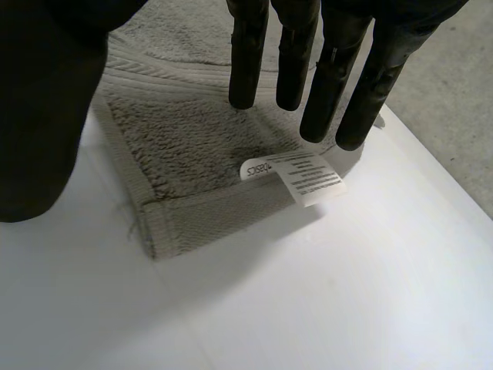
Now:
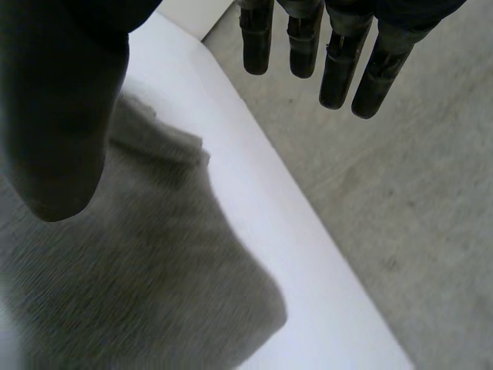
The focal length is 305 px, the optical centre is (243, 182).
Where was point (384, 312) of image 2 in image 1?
[398, 109]
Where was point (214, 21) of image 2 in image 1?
out of view
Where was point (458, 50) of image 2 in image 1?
out of view
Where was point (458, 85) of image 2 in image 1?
out of view
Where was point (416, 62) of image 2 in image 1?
out of view
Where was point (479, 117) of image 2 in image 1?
out of view
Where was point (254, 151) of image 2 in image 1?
out of view
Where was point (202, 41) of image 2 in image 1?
out of view
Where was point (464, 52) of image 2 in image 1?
out of view
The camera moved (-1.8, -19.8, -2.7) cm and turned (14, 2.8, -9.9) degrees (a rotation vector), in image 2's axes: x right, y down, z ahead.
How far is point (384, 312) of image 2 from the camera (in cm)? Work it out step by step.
In image 1: (398, 109)
Lens distortion: small
Corrected for the turn = (398, 109) rotated by (-14, -2.8, 9.9) degrees = (381, 210)
Parallax in y = 210 - 312 = -102 px
Pixels from centre = 210 - 182 = 28 px
Depth = (focal length * move down - pixels from centre * move ahead) / parallax = (305 * (-19.8) - 28 * (-2.7)) / (-102) = (-6039 - (-75.6)) / (-102) = -5963.4 / (-102) = 58.5 cm
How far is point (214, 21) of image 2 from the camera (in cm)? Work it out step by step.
In image 1: out of view, so can't triangulate
Depth by eye ≈ 86.6 cm
